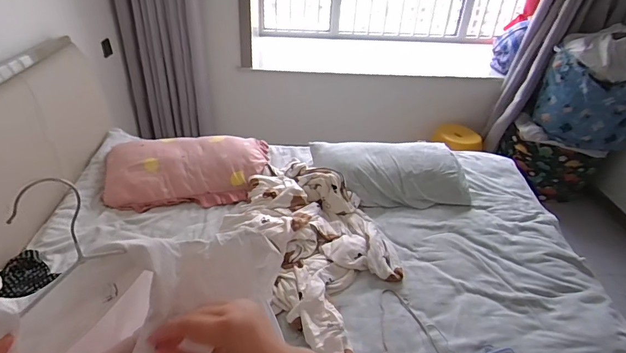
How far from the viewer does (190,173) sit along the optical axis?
5.507 feet

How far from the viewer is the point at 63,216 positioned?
141.7cm

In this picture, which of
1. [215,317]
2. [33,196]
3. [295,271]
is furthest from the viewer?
[33,196]

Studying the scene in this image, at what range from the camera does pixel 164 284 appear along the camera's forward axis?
37.4 cm

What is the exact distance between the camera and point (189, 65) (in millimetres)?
2583

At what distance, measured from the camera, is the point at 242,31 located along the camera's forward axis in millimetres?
2614

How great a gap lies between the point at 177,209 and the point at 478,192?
132.9 cm

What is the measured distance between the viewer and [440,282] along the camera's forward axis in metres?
1.37

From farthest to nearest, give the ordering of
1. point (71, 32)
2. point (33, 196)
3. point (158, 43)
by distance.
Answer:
point (158, 43) → point (71, 32) → point (33, 196)

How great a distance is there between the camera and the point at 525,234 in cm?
159.5

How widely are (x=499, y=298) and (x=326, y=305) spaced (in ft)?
1.96

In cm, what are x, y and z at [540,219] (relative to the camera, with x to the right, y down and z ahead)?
(94.0, 17.8, 170.1)

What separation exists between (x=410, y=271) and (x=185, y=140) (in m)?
1.12

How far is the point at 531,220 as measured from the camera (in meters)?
1.70

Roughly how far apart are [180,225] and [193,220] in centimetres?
5.5

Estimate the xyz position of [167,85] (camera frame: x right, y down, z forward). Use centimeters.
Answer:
(-97.6, -60.3, 265.9)

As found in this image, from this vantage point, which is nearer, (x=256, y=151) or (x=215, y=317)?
(x=215, y=317)

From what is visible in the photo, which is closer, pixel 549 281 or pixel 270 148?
pixel 549 281

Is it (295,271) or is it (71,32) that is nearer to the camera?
(295,271)

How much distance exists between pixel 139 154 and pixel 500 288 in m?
1.49

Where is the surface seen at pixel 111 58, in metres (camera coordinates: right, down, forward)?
(-1.274, -0.740, 2.504)

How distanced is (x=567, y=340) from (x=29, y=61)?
187.7 cm

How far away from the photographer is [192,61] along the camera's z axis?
8.312 feet
